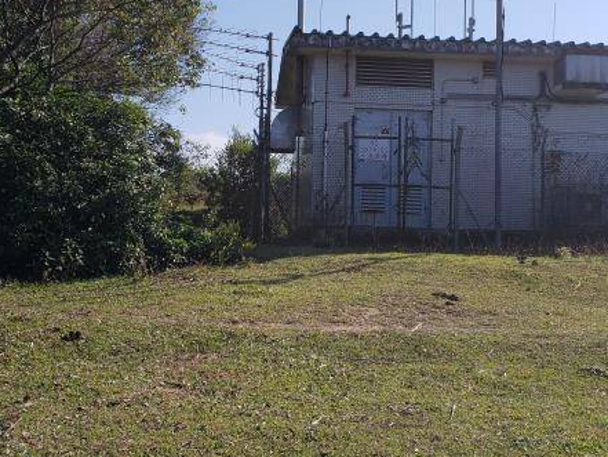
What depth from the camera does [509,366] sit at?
637cm

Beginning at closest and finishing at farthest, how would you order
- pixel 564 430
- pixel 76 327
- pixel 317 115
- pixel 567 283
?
pixel 564 430
pixel 76 327
pixel 567 283
pixel 317 115

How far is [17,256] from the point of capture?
1008 centimetres

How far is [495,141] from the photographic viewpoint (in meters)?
14.8

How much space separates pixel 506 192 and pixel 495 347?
9.12 meters

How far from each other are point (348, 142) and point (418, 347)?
26.6 ft

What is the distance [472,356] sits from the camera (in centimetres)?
661

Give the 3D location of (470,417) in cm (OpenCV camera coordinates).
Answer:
(93, 105, 521)

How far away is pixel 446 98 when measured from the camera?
52.1ft

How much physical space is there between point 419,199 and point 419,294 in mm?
6439

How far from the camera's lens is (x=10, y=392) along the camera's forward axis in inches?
217

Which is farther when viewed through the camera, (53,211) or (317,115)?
(317,115)

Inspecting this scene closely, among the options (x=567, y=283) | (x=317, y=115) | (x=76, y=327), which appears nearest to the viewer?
(x=76, y=327)

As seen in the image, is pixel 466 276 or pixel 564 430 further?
pixel 466 276

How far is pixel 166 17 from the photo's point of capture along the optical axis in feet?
40.6

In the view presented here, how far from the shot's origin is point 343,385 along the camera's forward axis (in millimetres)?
5824

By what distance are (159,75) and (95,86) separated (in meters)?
1.01

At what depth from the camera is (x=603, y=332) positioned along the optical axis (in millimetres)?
7709

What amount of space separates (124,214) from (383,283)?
307cm

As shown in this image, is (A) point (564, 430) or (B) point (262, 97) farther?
(B) point (262, 97)

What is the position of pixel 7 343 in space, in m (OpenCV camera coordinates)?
(-2.03, 0.78, 6.54)

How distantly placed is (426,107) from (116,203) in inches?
277

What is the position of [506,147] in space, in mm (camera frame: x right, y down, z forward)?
(3532, -1414, 15936)
